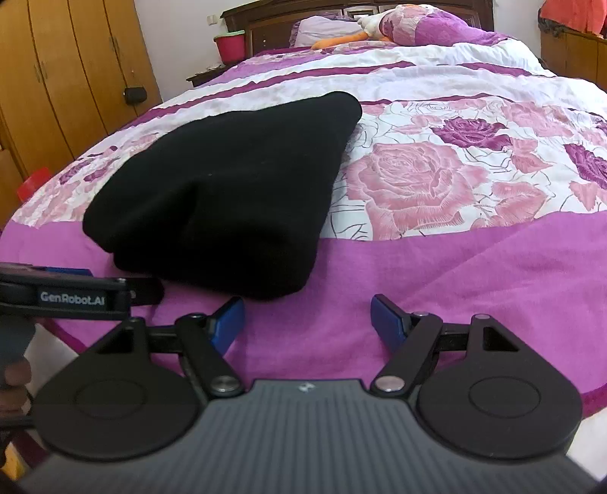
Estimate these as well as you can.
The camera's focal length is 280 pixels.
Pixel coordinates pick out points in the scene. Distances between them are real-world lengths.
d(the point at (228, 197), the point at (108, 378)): 0.103 metres
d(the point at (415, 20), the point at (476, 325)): 1.223 metres
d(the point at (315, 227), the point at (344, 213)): 0.054 metres
